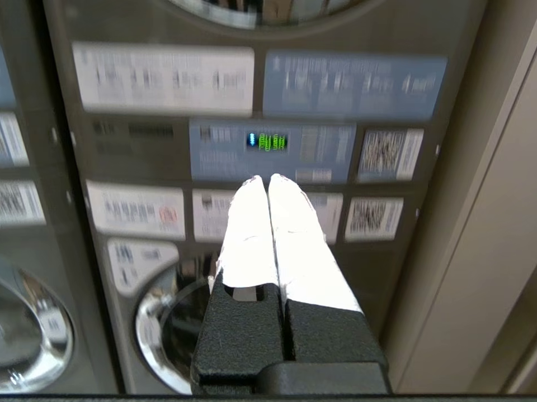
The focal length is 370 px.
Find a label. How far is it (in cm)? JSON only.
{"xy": [149, 80], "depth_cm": 57.7}
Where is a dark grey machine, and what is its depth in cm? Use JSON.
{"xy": [224, 91], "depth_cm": 58.0}
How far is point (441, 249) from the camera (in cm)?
74.8
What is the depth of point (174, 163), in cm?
64.8
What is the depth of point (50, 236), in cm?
77.1
